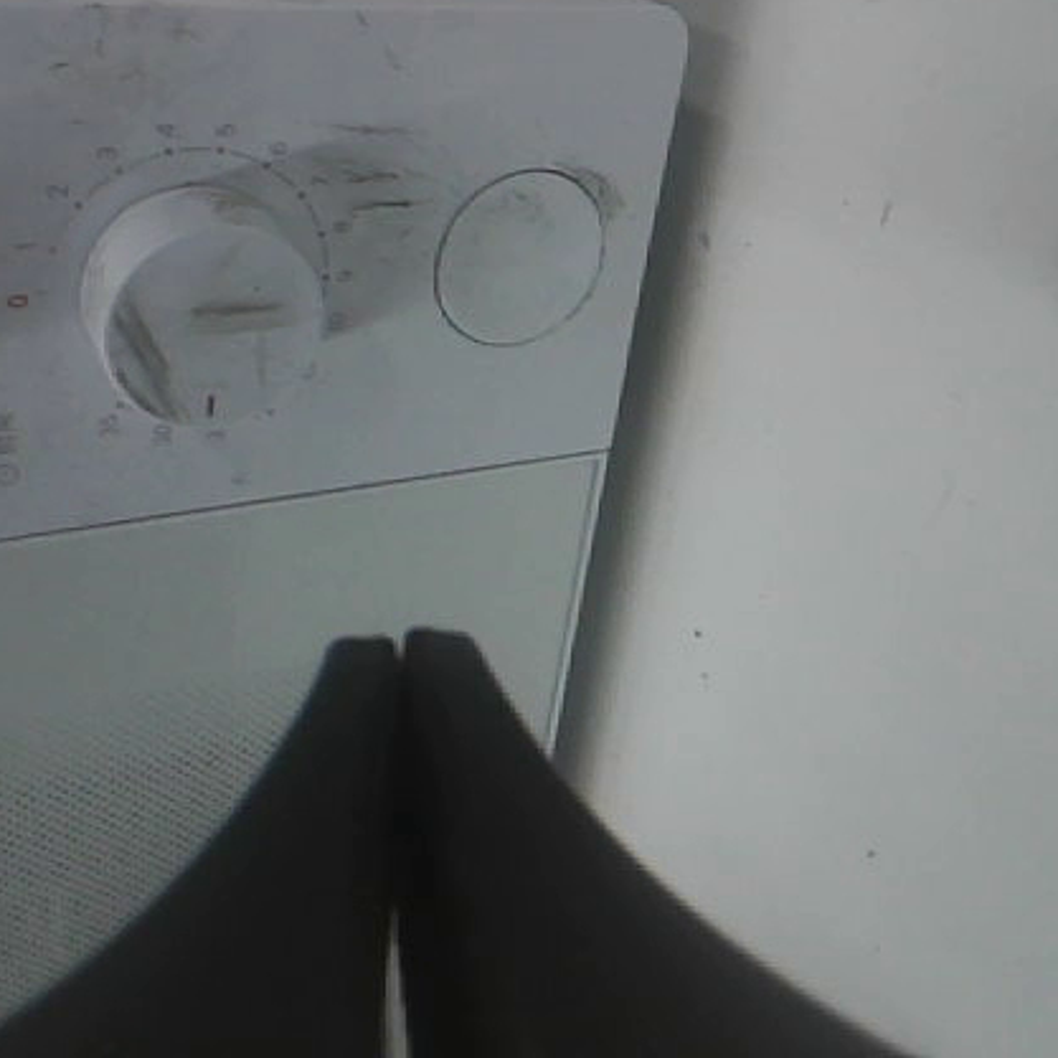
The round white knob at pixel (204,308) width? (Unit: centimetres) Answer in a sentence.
The span of the round white knob at pixel (204,308) from edge to edge is 3.5 cm.

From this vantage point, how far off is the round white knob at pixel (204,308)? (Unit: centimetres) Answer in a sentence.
The camera sees the round white knob at pixel (204,308) at a depth of 20.0 cm.

